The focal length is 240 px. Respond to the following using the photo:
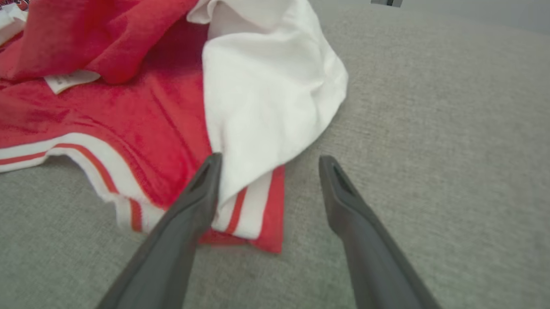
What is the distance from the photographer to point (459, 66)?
0.175 metres

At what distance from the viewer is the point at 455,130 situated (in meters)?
0.135

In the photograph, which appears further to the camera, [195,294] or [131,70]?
[131,70]

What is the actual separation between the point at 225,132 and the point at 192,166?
1.15 inches

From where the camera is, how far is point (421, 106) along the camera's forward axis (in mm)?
147

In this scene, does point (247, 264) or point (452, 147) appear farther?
point (452, 147)

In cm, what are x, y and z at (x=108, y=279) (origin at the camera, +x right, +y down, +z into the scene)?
(-6.9, 5.1, 9.8)

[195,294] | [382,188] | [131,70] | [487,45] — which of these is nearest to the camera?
[195,294]

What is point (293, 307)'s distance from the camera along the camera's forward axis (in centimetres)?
9.0

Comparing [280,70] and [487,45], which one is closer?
[280,70]

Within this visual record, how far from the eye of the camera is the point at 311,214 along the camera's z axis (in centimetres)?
11.0

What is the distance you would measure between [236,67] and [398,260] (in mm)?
114

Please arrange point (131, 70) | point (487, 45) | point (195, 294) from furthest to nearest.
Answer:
point (487, 45)
point (131, 70)
point (195, 294)

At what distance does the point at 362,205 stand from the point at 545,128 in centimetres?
14.8

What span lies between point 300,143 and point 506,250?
0.097 m

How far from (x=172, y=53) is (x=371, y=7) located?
0.228m

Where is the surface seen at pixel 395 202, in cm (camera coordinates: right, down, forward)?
(5.5, 2.2, 11.2)

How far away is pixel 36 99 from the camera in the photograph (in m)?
0.144

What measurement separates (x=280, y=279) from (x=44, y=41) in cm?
18.4

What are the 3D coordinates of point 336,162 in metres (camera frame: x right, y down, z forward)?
(0.025, 0.003, 0.098)

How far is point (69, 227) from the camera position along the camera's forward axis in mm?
112

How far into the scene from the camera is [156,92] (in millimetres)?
147

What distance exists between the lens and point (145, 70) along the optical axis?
0.508 feet
